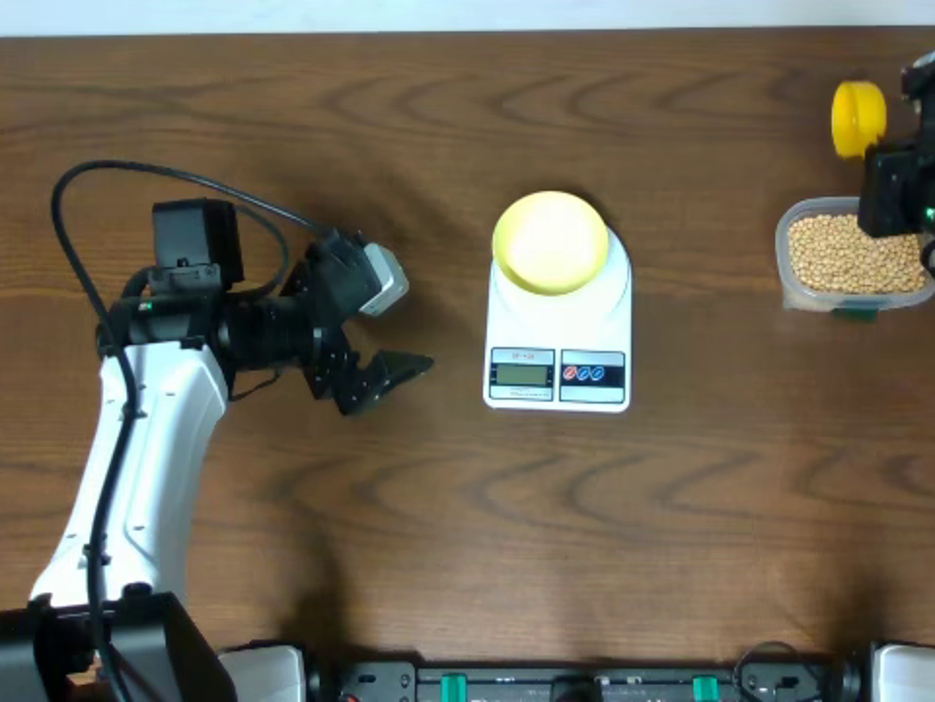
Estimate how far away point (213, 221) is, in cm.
64.4
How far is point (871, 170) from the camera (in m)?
0.661
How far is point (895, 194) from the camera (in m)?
0.665
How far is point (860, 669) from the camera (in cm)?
69.9
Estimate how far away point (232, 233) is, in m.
0.658
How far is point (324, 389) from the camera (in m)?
0.709
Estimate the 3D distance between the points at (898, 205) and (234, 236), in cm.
49.9
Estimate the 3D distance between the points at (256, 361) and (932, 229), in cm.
50.4
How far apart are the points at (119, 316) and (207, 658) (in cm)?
23.1
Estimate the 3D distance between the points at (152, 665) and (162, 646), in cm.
1.2
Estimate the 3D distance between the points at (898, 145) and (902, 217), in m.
0.054
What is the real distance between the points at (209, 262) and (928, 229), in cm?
51.5
